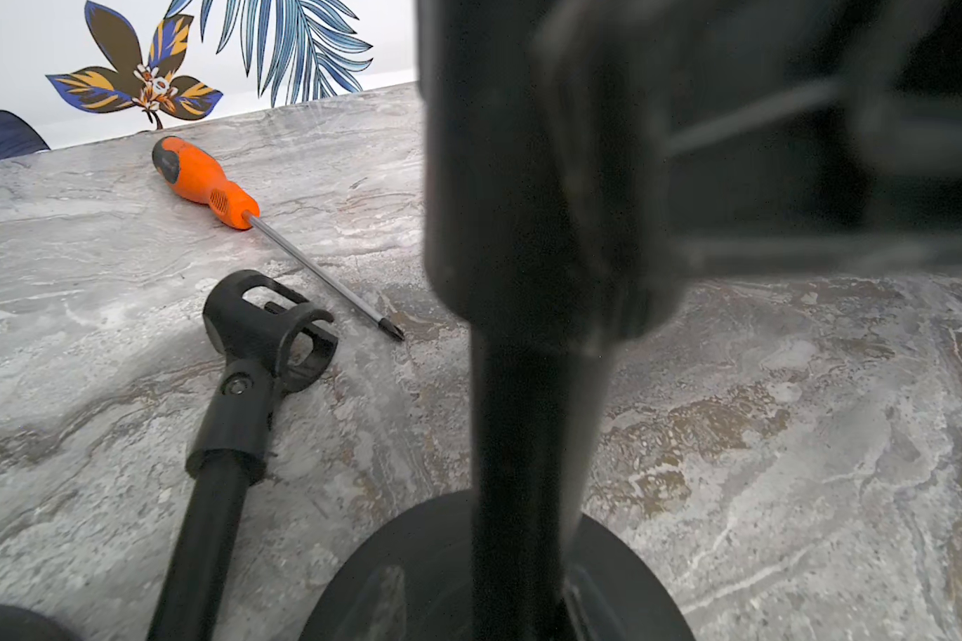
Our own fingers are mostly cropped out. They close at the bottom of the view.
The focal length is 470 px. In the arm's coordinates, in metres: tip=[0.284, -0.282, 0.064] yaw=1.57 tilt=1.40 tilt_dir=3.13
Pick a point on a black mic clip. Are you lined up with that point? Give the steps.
Black mic clip: at (271, 338)
Spot straight below the gripper: (481, 593)
Gap right in the picture: about -0.081 m
Gap up in the picture: about 0.101 m
Picture right, in the arm's axes = (cos(yaw), sin(yaw)) = (cos(1.57), sin(1.57)) = (0.001, 1.000)
Picture up, in the arm's axes = (-sin(yaw), cos(yaw)) = (-1.000, 0.001)
Move = gap right * picture right + gap up * picture up = -0.081 * (0.001, 1.000) + 0.101 * (-1.000, 0.001) = (-0.101, -0.081) m
New position = tip + move = (0.284, -0.282) + (-0.101, -0.081) = (0.183, -0.363) m
Length of the move = sqrt((-0.101)^2 + (-0.081)^2) = 0.129 m
Lined up (within 0.02 m)? 0.129 >= 0.02, so no
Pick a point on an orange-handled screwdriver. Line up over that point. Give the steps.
Orange-handled screwdriver: at (236, 204)
Spot straight below the gripper: (481, 593)
Gap right in the picture: about -0.151 m
Gap up in the picture: about 0.234 m
Picture right, in the arm's axes = (cos(yaw), sin(yaw)) = (cos(1.57), sin(1.57)) = (0.001, 1.000)
Picture up, in the arm's axes = (-sin(yaw), cos(yaw)) = (-1.000, 0.001)
Move = gap right * picture right + gap up * picture up = -0.151 * (0.001, 1.000) + 0.234 * (-1.000, 0.001) = (-0.234, -0.151) m
New position = tip + move = (0.284, -0.282) + (-0.234, -0.151) = (0.050, -0.433) m
Length of the move = sqrt((-0.234)^2 + (-0.151)^2) = 0.278 m
Lined up before moving (within 0.02 m)? 0.278 >= 0.02, so no
